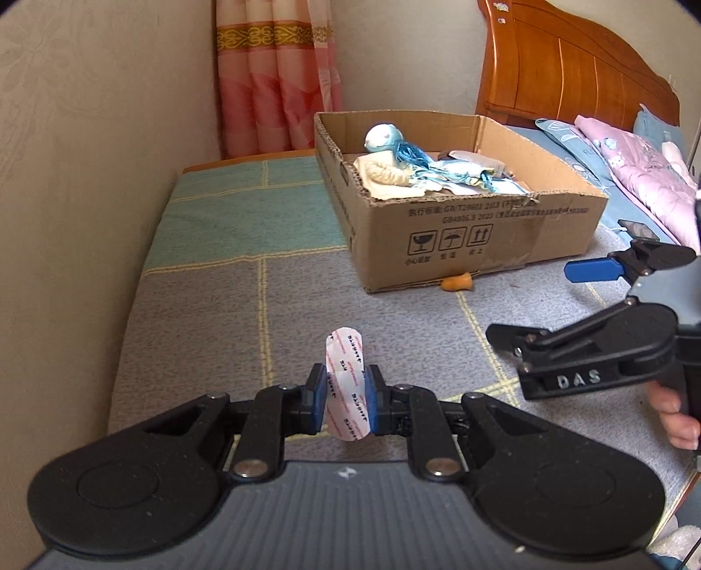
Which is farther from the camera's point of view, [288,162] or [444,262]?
[288,162]

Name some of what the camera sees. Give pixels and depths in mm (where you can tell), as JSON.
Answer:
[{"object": "wooden headboard", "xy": [570, 66], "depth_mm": 871}, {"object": "blue plush doll", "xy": [386, 139], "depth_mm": 347}, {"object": "pink quilt", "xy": [635, 162]}, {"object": "small white bandage strip", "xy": [346, 382], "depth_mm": 152}, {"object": "orange rubber cone", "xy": [458, 282], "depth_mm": 240}, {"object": "pink curtain", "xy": [276, 79], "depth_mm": 646}]

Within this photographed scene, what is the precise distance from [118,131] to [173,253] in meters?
0.133

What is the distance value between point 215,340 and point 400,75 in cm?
122.2

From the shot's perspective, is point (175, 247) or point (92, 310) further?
point (175, 247)

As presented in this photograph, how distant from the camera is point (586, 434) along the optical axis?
158 mm

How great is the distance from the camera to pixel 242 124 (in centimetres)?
69.0

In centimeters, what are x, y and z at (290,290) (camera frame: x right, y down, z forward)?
(-4.2, -0.3, 24.3)

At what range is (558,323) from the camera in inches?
8.88

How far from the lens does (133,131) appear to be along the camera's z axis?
24.8cm

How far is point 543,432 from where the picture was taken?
6.5cm

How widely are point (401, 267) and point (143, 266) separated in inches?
9.57

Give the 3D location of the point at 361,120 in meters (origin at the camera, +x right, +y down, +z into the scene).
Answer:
(0.019, -0.220, 0.372)

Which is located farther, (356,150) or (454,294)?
(356,150)

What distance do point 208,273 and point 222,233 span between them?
0.056 m

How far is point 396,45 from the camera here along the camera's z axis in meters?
0.935

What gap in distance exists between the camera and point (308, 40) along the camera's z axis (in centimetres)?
60.6

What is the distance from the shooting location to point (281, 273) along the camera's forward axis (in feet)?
0.838
